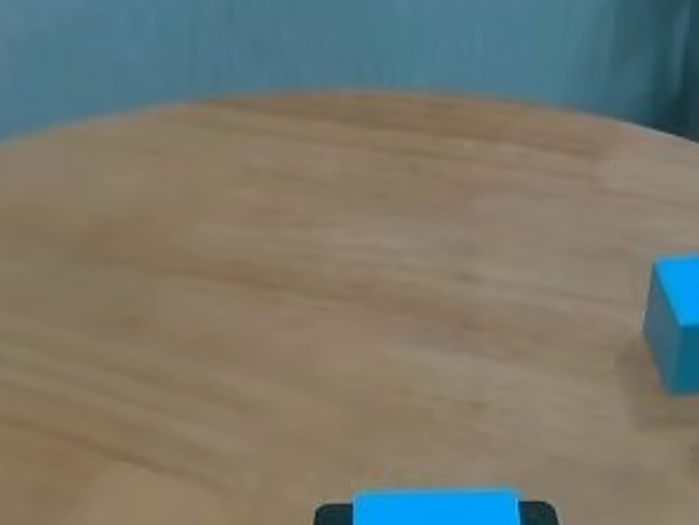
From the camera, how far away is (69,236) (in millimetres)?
382

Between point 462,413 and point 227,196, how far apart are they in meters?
0.155

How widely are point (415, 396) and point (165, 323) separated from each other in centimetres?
9.8

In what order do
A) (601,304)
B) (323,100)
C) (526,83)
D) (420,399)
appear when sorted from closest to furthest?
1. (420,399)
2. (601,304)
3. (323,100)
4. (526,83)

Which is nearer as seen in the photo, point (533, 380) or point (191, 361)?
point (533, 380)

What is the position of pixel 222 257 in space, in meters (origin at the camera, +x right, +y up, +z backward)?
(-0.049, 0.002, -0.359)

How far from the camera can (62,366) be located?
1.061 ft

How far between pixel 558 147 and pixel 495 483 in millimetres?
175

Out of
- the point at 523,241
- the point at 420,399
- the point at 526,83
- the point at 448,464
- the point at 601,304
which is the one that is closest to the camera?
the point at 448,464

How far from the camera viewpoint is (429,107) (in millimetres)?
425

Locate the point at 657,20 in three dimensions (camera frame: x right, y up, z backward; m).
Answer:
(0.398, 0.312, -1.182)

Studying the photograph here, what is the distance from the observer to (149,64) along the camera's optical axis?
0.553m

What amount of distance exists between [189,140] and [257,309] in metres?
0.125

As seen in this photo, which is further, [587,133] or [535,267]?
[587,133]

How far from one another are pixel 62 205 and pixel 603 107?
0.874 meters

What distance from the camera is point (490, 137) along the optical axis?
40.1 centimetres

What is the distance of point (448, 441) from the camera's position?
0.914 feet

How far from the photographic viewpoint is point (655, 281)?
282 millimetres

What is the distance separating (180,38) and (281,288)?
279 mm

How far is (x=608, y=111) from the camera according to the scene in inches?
45.15

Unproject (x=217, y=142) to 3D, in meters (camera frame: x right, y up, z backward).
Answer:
(-0.060, 0.054, -0.423)

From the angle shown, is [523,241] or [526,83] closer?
[523,241]

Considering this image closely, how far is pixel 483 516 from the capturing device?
0.159 metres
